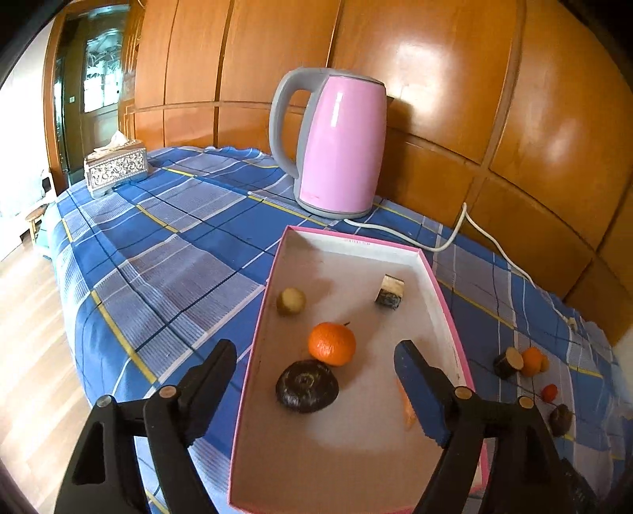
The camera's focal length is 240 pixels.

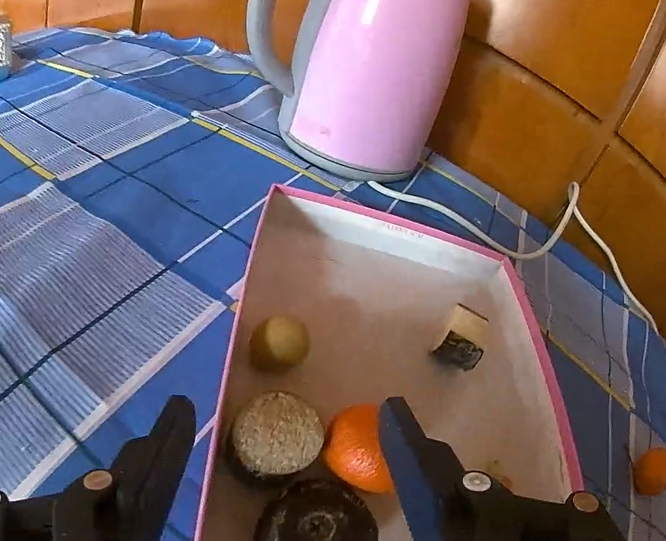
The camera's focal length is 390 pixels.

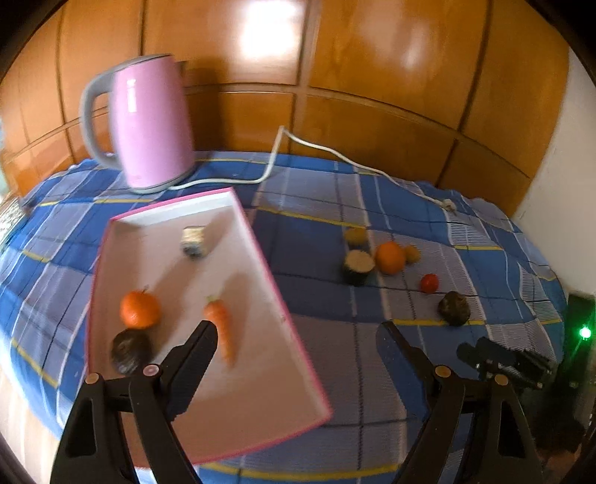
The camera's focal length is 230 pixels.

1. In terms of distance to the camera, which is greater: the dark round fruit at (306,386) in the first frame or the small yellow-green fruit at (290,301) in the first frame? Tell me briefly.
The small yellow-green fruit is the more distant one.
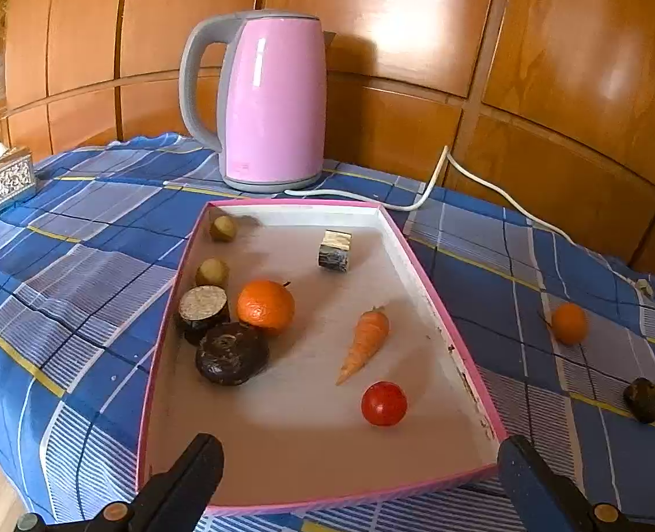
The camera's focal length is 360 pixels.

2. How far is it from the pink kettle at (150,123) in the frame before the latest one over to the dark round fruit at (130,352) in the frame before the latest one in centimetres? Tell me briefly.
The distance is about 31.7 cm.
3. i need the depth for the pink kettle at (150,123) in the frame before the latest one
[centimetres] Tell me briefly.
Roughly 25.1 cm from the viewpoint.
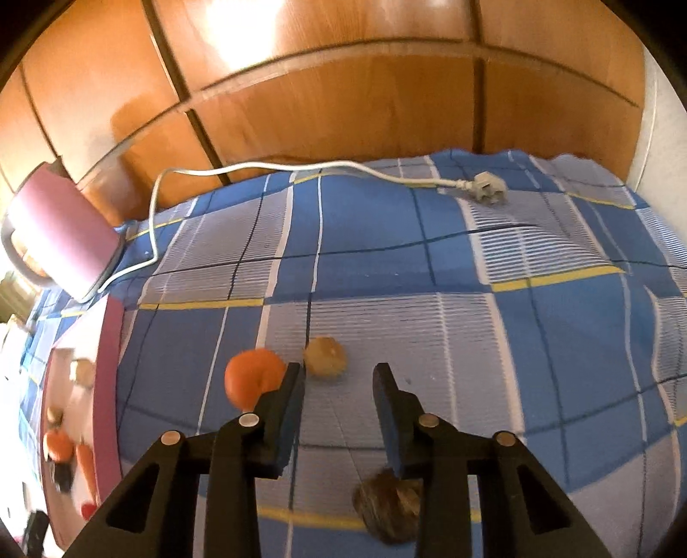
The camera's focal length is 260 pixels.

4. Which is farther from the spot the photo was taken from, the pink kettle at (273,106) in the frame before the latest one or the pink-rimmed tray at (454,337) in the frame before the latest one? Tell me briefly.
The pink kettle lies farther out.
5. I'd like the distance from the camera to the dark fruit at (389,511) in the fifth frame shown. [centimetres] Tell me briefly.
It's 9.0 cm away.
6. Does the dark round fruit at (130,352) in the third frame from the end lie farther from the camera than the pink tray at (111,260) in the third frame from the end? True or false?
False
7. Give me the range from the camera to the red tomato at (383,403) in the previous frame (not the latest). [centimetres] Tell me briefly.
Depth: 17.6 cm.
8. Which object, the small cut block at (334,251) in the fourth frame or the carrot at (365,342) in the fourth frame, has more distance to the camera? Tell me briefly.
Probably the small cut block.
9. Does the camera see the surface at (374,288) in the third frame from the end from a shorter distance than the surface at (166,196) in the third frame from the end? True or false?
True
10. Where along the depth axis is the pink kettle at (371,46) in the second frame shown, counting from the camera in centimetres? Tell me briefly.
About 27.1 cm from the camera.
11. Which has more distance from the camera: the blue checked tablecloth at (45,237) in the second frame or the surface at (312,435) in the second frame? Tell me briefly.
the blue checked tablecloth at (45,237) in the second frame
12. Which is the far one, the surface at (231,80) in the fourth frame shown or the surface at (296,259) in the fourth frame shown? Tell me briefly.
Probably the surface at (231,80) in the fourth frame shown.
